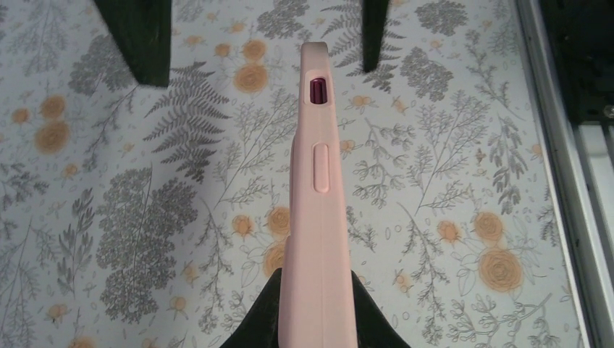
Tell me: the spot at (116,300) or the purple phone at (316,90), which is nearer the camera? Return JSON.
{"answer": "purple phone at (316,90)"}
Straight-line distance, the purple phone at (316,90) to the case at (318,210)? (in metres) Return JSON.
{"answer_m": 0.054}
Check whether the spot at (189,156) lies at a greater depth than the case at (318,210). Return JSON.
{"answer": true}
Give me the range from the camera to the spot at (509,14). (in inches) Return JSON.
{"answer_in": 15.1}
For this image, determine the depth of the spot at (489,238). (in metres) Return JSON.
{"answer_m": 0.300}
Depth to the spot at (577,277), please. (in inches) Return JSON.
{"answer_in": 11.3}
